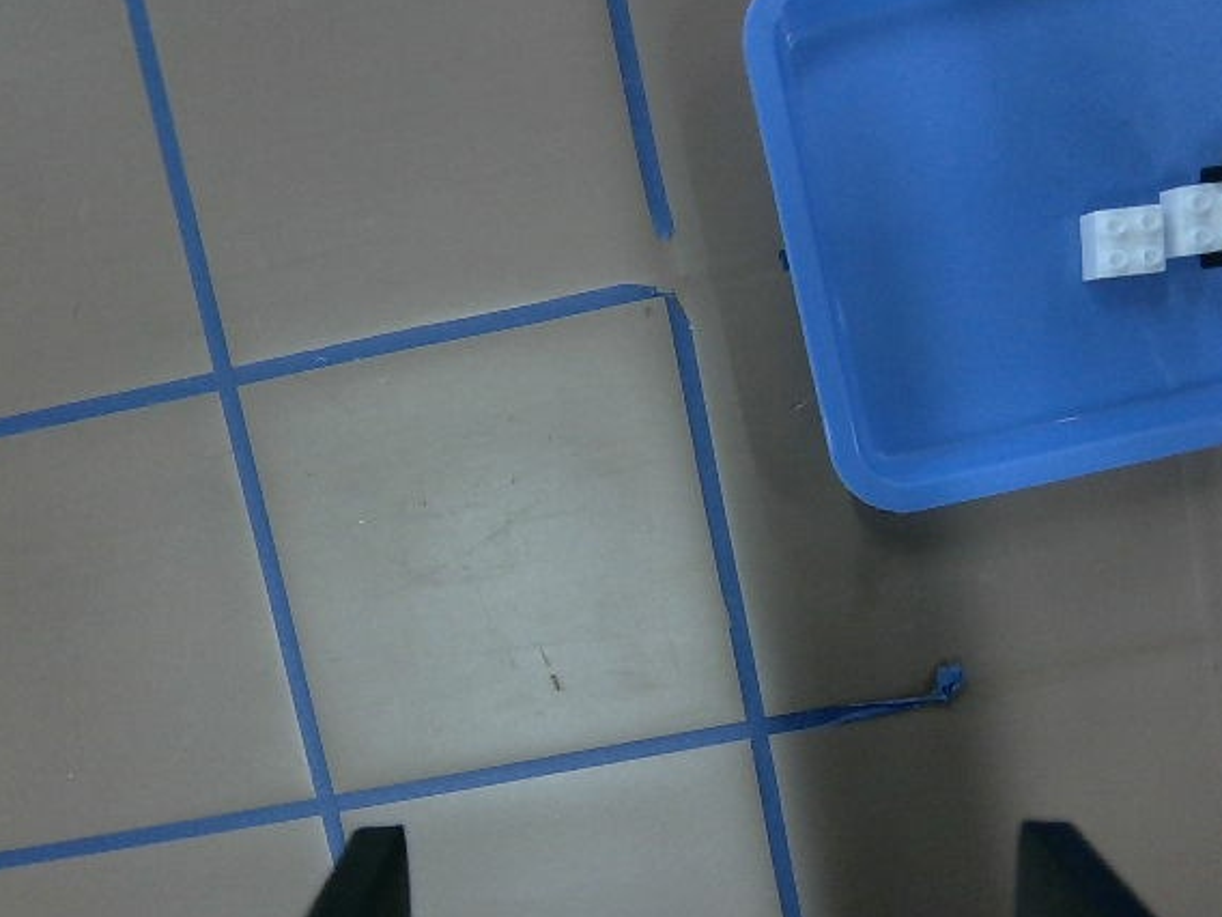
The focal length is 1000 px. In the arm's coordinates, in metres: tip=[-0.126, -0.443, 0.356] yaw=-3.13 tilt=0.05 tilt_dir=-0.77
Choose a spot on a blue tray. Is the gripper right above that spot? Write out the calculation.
Blue tray: pixel (951, 106)
Where the gripper would land: (696, 534)
Offset right in the image ≈ 0.129 m
Offset up in the image ≈ 0.212 m
Image right, in the arm's axes = (cos(yaw), sin(yaw)) = (cos(-3.13), sin(-3.13)) = (-1.000, -0.012)
Image up, in the arm's axes = (-sin(yaw), cos(yaw)) = (0.012, -1.000)
Move = offset right × image right + offset up × image up = 0.129 × (-1.000, -0.012) + 0.212 × (0.012, -1.000) = (-0.126, -0.214) m
New position = tip + move = (-0.126, -0.443) + (-0.126, -0.214) = (-0.252, -0.657) m
Length of the move = √((-0.126)² + (-0.214)²) = 0.248 m
Lined up (within 0.02 m)? 0.248 ≥ 0.02, so no
